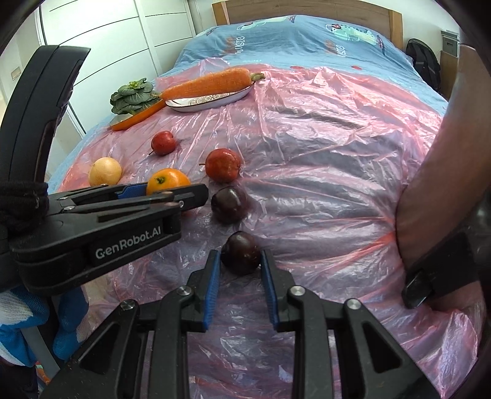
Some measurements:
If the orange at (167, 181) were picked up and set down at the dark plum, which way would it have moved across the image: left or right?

Right.

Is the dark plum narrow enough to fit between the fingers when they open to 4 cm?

Yes.

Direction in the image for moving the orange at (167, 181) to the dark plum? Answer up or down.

Down.

